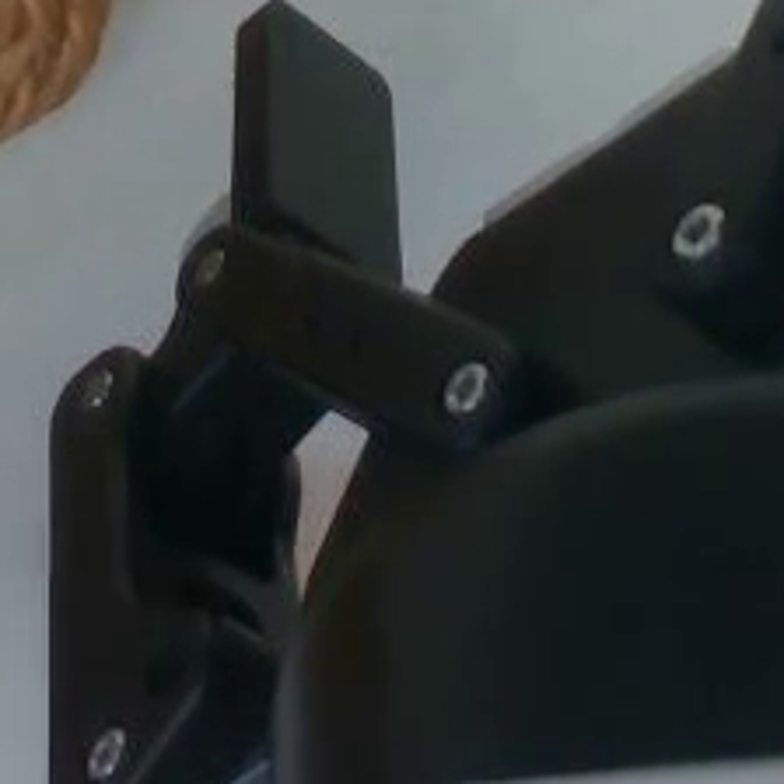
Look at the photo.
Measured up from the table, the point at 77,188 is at 0.0 inches.
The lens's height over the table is 14.7 inches.
